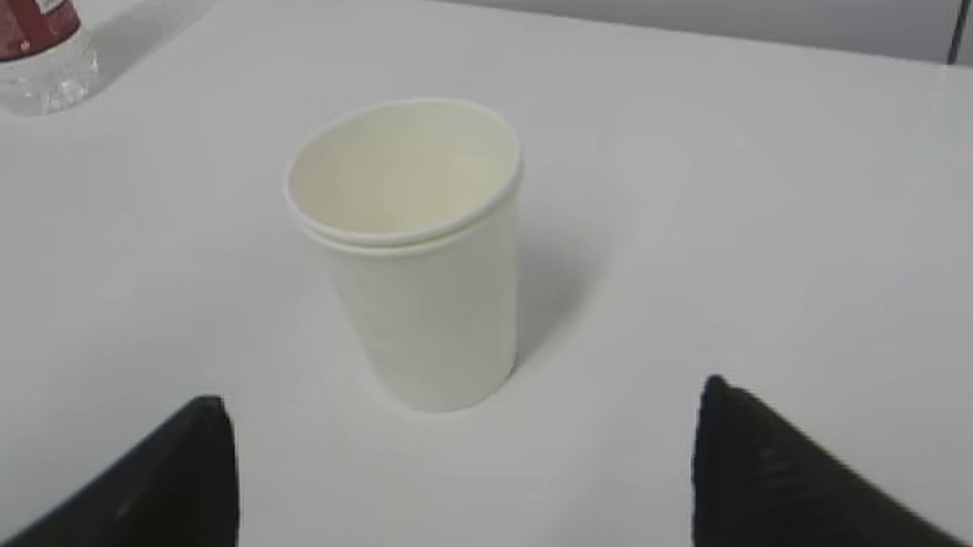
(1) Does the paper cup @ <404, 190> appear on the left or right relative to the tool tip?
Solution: Left.
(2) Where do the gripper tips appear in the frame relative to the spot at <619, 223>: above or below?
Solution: Below.
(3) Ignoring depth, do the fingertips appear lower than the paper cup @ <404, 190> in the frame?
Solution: Yes.
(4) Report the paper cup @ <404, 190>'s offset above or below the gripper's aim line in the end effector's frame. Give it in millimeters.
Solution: 28 millimeters down.
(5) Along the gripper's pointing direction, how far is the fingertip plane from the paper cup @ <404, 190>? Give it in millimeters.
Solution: 188 millimeters.
